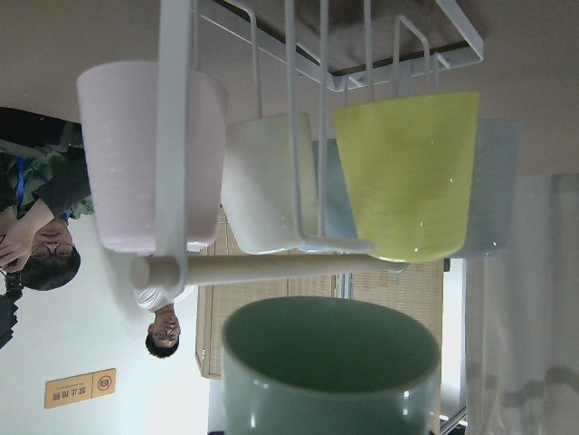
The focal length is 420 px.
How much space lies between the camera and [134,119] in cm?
18.7

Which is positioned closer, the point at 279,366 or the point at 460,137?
the point at 279,366

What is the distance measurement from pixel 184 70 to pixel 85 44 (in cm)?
23.5

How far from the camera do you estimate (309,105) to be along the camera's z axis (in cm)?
47.3

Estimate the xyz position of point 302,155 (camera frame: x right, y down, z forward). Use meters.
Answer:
(0.008, -0.039, 0.256)

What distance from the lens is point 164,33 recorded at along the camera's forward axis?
17.6 cm

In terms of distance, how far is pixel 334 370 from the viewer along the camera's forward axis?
177 mm

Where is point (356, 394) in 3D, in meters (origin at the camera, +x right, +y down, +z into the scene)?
(0.019, 0.048, 0.117)

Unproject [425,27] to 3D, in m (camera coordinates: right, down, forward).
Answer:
(0.095, -0.135, 0.296)

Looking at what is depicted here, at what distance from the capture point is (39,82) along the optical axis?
1.438 ft

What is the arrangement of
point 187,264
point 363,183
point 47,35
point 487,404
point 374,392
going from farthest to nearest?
point 487,404 > point 47,35 > point 363,183 > point 187,264 > point 374,392

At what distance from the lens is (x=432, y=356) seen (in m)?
0.14

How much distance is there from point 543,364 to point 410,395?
1.48m

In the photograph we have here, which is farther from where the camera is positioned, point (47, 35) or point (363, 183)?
point (47, 35)

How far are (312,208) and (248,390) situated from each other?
14.0 centimetres

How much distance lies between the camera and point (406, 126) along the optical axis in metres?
0.20

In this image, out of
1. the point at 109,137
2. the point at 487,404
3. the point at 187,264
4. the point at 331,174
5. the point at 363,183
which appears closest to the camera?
the point at 187,264

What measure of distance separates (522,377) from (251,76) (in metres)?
1.38

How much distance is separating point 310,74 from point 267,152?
0.14 m

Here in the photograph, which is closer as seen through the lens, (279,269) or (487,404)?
(279,269)

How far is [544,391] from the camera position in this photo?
4.303 ft

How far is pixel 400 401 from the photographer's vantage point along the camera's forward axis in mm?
121

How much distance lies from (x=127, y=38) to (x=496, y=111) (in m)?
0.38
